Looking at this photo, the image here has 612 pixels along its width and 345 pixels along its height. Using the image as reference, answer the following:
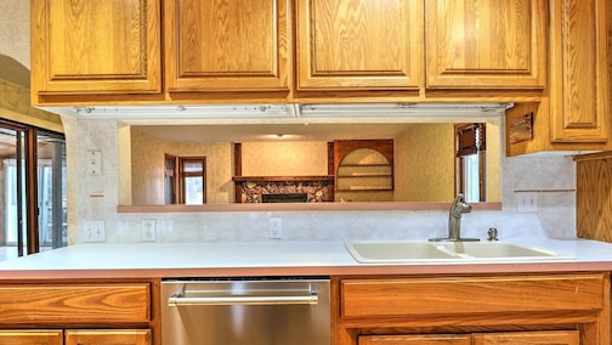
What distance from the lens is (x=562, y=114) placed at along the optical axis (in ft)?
5.24

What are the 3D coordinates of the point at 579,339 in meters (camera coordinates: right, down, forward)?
(0.97, 0.59, 1.35)

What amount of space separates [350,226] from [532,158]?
97 cm

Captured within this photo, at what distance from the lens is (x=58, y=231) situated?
16.0 ft

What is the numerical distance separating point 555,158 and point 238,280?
166cm

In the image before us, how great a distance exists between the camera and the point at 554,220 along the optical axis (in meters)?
1.95

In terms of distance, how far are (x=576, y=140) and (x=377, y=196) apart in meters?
4.68

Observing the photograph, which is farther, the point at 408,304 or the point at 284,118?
the point at 284,118

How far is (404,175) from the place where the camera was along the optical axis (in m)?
5.60

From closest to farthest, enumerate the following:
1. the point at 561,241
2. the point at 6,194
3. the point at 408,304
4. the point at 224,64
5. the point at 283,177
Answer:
the point at 408,304, the point at 224,64, the point at 561,241, the point at 6,194, the point at 283,177

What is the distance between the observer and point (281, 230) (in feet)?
6.43

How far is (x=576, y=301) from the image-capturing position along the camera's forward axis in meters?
1.33

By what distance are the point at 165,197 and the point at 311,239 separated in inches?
132

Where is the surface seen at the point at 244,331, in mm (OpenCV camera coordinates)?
(-206, 535, 1328)

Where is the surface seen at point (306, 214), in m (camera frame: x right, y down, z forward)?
(0.00, 0.21, 1.97)

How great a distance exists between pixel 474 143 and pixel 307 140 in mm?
3068

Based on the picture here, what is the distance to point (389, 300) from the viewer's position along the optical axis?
1.33m

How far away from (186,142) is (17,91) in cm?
220

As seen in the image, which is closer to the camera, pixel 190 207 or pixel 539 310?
pixel 539 310

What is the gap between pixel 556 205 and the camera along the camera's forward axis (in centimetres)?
196

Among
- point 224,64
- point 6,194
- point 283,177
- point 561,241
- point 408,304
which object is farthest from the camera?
point 283,177

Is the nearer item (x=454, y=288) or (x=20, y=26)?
(x=454, y=288)

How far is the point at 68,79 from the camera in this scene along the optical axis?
1.61 metres
